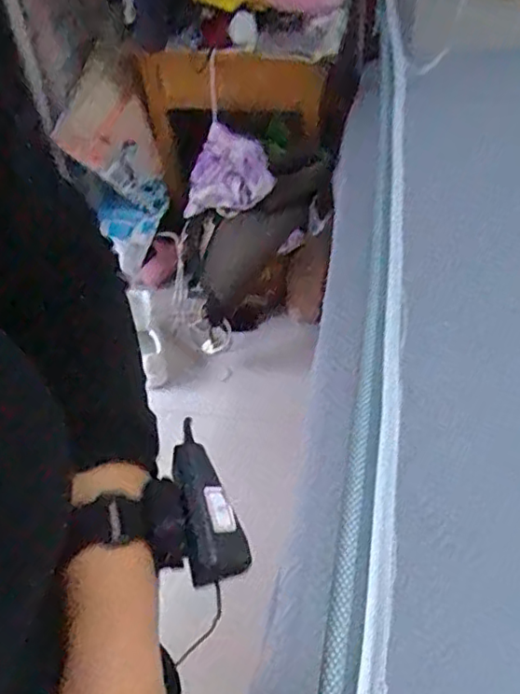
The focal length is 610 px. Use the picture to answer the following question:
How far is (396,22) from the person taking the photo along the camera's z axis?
136.1 cm

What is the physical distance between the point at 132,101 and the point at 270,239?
566 millimetres

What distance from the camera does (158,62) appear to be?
1.734 m

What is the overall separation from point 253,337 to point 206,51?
79.4cm

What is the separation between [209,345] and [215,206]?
0.401 m

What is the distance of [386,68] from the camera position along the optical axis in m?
1.395

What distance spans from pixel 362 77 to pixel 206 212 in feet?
1.834

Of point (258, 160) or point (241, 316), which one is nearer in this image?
point (258, 160)

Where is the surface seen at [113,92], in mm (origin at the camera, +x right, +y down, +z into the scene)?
(-428, -740, 1816)

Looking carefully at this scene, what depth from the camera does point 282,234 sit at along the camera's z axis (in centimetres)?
178.4

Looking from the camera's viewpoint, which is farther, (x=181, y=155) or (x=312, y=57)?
(x=181, y=155)

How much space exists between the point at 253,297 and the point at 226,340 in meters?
0.157

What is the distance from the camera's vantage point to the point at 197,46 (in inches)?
66.71

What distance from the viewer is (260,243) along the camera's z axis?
1807 mm

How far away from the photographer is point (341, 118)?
1628 mm

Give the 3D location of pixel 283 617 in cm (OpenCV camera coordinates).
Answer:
(3.3, 37.5, 83.0)

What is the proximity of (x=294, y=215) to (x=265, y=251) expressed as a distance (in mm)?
134

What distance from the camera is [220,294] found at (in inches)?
73.26

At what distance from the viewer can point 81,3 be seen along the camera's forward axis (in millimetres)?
1644

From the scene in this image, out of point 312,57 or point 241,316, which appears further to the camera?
point 241,316

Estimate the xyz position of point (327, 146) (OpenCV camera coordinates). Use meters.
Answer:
(0.185, -0.546, 1.696)
